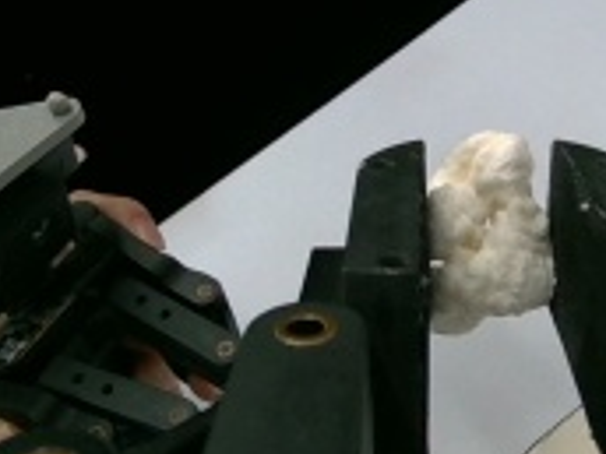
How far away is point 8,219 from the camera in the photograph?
22.5cm

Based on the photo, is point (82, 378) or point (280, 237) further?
point (280, 237)

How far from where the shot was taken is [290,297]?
1.290 feet

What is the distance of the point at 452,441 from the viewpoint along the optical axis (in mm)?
275

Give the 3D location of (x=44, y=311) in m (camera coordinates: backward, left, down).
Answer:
(-0.242, 0.075, 0.024)

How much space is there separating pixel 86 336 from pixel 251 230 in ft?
0.73

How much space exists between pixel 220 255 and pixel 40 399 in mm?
236

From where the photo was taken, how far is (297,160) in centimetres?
49.6

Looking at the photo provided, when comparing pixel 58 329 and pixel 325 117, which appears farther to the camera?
pixel 325 117

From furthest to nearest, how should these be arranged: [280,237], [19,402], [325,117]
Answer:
[325,117] → [280,237] → [19,402]

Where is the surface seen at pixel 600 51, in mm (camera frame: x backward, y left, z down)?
(-381, -157, -93)

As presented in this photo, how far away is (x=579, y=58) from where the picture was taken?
389 mm

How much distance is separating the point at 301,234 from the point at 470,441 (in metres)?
0.19

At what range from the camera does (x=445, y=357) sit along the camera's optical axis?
304 mm

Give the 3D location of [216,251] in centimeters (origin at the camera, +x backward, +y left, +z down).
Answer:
(-47.4, 4.9, 1.4)

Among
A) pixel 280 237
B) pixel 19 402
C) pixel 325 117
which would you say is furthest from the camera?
pixel 325 117

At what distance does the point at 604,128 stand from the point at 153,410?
0.23m

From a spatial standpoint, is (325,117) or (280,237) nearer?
(280,237)

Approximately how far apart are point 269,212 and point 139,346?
22.5 centimetres

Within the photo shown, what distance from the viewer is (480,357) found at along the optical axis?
292 mm

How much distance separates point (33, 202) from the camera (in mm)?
229

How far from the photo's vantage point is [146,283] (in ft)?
0.84

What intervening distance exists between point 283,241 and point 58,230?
0.20 m
